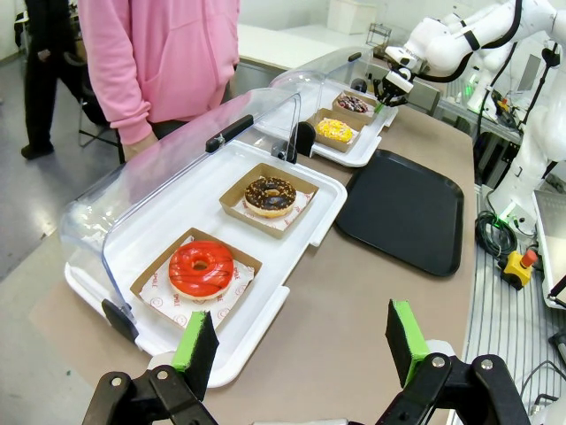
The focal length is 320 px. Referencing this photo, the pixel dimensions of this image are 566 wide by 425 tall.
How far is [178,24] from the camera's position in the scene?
1.720 feet

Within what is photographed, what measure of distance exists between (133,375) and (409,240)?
507 millimetres

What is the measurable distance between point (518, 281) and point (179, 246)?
0.802 metres

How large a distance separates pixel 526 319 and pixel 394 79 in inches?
28.24

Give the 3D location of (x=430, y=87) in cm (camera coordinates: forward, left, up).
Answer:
(148.5, -75.5, 76.1)

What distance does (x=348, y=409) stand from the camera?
13.89 inches

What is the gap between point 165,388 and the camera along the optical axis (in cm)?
8.8

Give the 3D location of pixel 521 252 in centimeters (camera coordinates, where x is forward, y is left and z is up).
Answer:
(78.0, -69.4, -7.1)

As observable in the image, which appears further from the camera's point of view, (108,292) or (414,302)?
(414,302)

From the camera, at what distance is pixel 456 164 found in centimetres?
81.9

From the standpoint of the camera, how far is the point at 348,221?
1.915 ft

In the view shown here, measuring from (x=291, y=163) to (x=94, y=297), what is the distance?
0.442m

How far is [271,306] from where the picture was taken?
0.420 metres

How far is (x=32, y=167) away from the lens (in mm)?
1830

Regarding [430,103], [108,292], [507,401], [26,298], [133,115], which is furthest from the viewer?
[430,103]

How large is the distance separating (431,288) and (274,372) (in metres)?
0.299

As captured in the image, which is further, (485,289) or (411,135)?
(411,135)

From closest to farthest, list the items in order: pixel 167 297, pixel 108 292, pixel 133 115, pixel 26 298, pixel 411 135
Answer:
pixel 108 292 → pixel 167 297 → pixel 133 115 → pixel 411 135 → pixel 26 298

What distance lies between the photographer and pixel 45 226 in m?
1.521

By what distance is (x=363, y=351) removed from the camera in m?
0.412

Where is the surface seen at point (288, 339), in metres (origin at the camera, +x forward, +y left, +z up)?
(0.413, 0.001, -0.149)

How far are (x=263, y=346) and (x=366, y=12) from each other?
2.302 metres

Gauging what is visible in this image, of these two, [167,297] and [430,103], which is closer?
[167,297]
